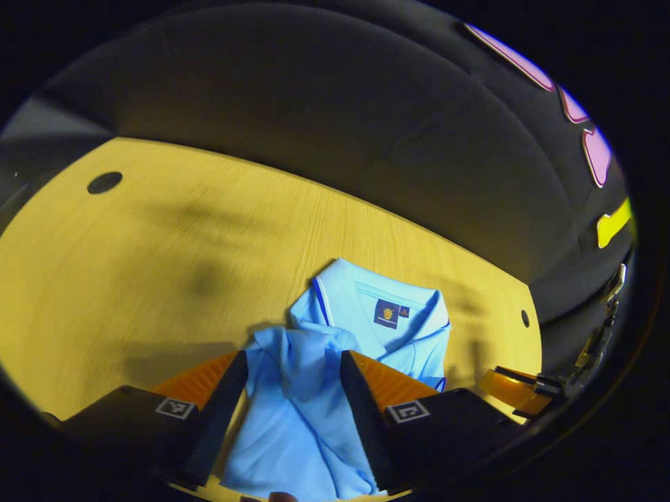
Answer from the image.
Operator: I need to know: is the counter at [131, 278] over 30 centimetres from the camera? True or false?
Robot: False
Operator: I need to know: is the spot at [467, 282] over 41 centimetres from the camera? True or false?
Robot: False
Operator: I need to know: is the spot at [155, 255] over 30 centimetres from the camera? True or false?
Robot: False
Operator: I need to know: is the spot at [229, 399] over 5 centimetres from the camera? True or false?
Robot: True
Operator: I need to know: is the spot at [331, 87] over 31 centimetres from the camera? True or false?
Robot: False
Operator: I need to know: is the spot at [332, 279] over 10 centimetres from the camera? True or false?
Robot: True
